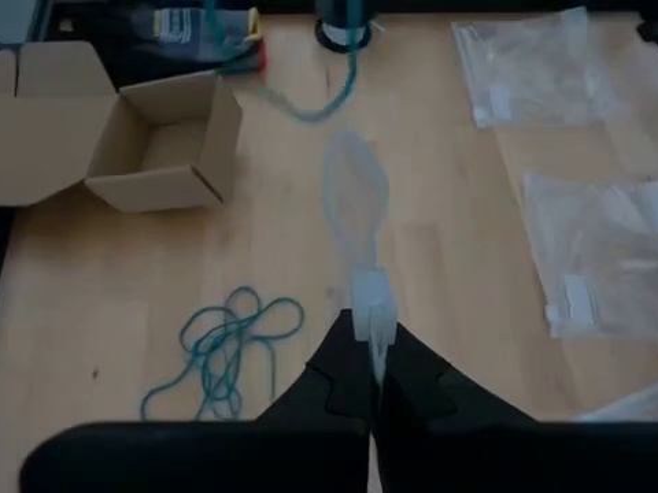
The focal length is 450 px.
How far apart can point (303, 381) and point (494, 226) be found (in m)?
0.389

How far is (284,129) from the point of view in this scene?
45.7 cm

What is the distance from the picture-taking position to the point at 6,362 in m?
0.341

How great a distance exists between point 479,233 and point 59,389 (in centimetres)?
37.6

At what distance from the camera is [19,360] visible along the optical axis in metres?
0.342

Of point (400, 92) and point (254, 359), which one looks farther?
point (400, 92)

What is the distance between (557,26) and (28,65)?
591 mm

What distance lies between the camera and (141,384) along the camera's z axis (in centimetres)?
34.0

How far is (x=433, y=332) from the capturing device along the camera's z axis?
0.372 m

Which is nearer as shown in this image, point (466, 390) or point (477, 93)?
point (466, 390)

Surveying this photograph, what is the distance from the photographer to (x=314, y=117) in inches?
18.36

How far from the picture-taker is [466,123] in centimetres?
47.4

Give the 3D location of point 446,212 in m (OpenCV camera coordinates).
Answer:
(0.112, -0.032, 0.424)

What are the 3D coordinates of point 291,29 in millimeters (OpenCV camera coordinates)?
(-45, -256, 523)

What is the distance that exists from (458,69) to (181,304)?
1.302 feet

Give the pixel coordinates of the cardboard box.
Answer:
(103,130)

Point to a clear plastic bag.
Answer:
(355,206)

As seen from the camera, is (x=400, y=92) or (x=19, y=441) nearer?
(x=19, y=441)

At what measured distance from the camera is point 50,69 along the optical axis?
40.4 cm
